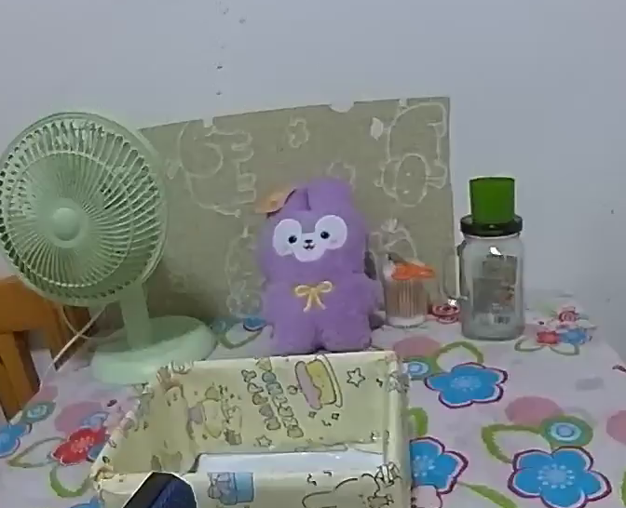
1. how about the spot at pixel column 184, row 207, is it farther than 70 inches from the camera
No
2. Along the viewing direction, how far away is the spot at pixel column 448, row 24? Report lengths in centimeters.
68.8 centimeters
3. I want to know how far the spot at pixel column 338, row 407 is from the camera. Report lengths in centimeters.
44.5 centimeters
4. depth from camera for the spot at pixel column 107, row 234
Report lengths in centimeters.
57.8 centimeters
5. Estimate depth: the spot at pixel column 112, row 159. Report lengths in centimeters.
56.4 centimeters
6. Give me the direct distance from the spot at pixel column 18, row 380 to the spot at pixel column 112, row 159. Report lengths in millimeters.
521 millimeters
